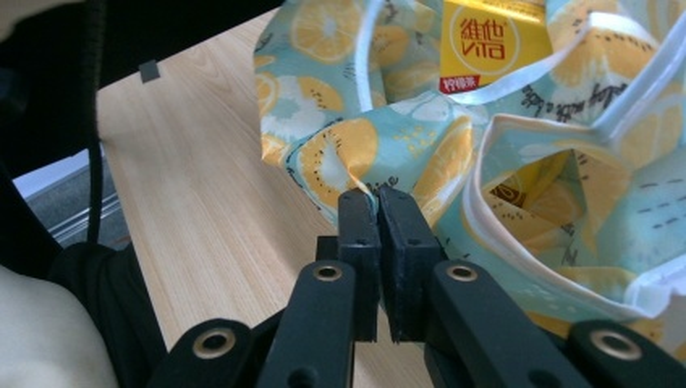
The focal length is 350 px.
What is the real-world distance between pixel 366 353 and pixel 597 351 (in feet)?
0.424

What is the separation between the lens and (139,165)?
0.297m

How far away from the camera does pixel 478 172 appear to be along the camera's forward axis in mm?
98

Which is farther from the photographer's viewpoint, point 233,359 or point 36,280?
point 36,280

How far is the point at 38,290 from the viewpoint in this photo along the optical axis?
0.279 metres

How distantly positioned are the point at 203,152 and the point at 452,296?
0.274 m

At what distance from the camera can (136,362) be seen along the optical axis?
0.265m

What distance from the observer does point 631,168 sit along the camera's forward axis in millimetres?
101

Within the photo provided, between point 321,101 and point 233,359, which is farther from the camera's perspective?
point 321,101

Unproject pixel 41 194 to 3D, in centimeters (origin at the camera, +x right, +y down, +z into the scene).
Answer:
(-114.0, 0.5, 132.1)

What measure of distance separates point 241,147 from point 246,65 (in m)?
0.138

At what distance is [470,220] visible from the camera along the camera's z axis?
9.7cm

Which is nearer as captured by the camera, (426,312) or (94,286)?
(426,312)

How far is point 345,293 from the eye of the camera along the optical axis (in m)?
0.064

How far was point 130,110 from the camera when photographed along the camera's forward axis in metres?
0.360

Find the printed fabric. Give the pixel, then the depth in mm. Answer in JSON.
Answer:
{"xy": [387, 154], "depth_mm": 119}

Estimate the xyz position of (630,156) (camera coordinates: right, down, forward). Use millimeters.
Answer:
(83, -11, 101)

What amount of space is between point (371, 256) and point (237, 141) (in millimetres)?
244
